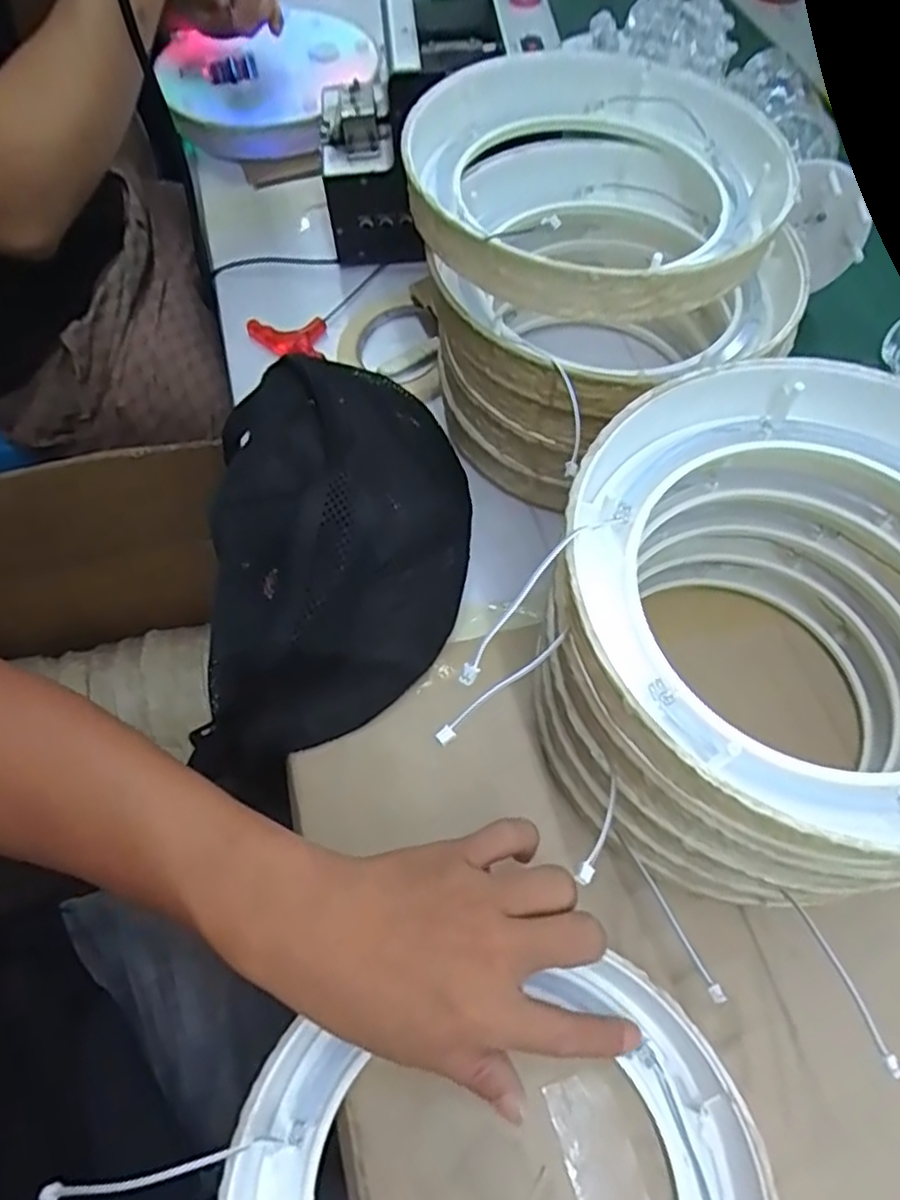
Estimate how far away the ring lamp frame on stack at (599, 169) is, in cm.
41.4
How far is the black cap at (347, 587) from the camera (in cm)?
44.5
